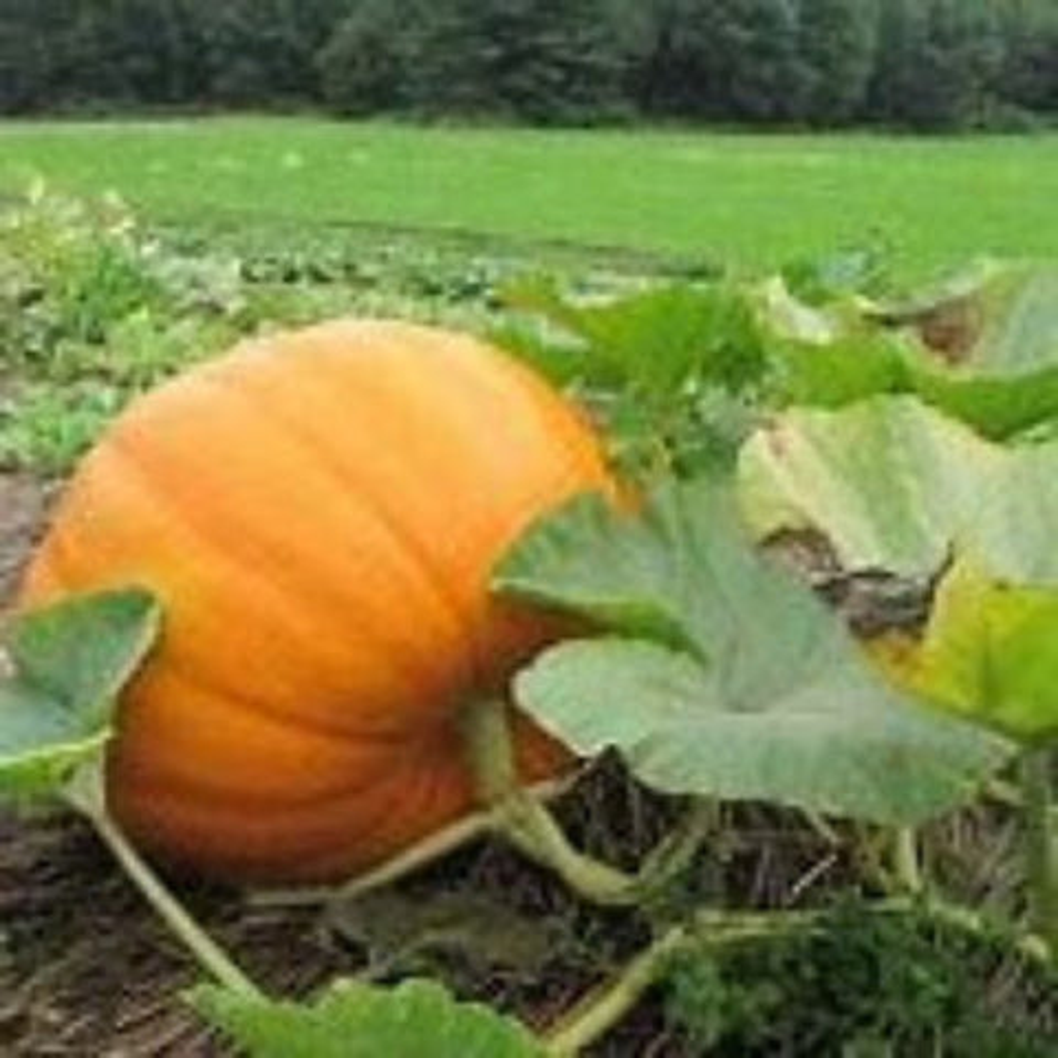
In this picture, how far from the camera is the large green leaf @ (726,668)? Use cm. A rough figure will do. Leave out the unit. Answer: 276
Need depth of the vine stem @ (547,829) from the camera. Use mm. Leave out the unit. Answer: 3023
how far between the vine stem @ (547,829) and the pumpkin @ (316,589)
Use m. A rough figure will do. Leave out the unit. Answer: 0.19
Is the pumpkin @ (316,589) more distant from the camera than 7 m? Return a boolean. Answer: False
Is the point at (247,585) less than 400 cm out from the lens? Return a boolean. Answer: True
